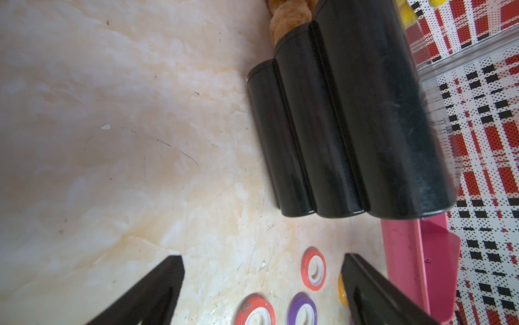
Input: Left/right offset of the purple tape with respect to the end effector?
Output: Right by 5.8 cm
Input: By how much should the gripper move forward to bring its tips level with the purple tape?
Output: 8.3 cm
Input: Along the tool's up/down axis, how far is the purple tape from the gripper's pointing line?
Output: Down by 19.5 cm
